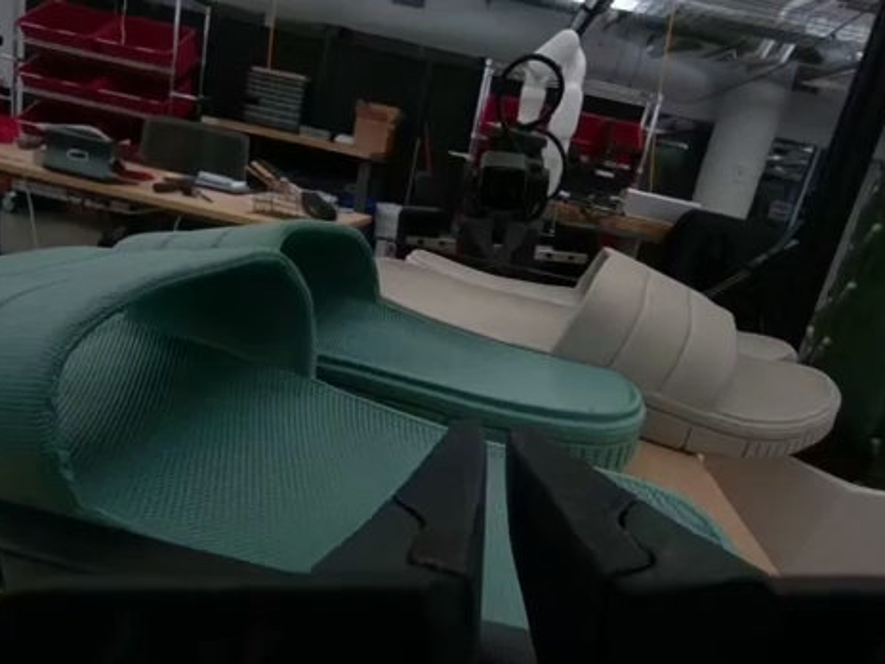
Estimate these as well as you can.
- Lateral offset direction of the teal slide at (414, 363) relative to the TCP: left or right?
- My answer: left.
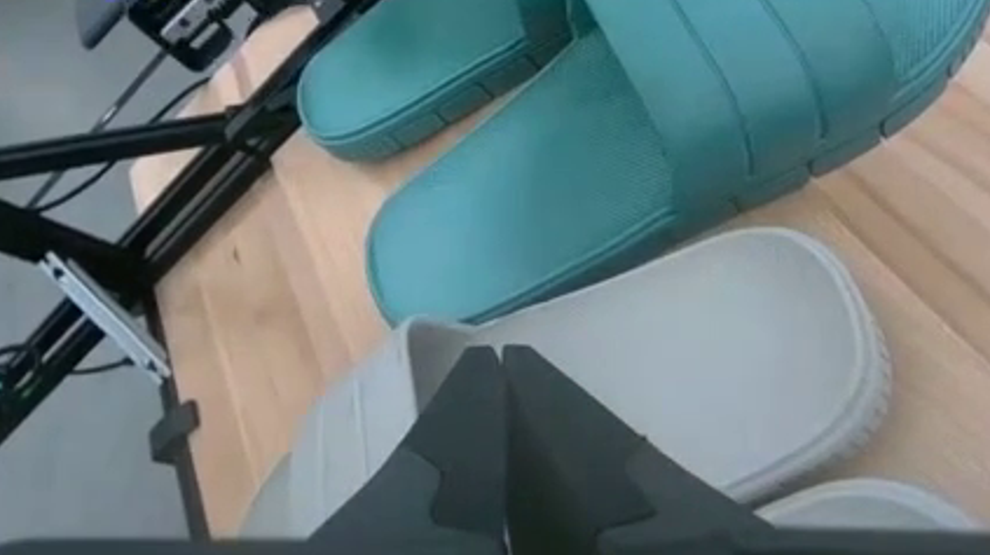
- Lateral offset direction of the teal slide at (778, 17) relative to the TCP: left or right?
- My answer: right.
